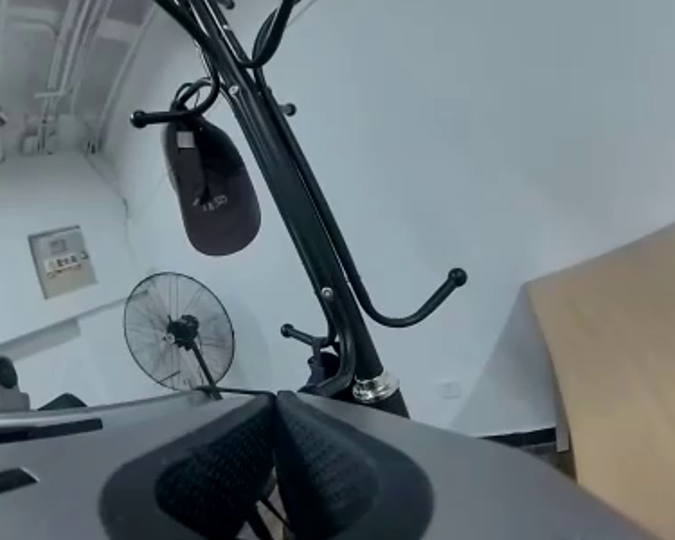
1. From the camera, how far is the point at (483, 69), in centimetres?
Approx. 81.8 cm.
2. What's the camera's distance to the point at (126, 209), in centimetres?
Approx. 189.3 cm.
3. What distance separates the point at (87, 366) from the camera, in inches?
Approx. 56.5 in.
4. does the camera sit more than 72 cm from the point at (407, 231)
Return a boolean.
True
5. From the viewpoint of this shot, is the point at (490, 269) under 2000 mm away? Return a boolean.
True
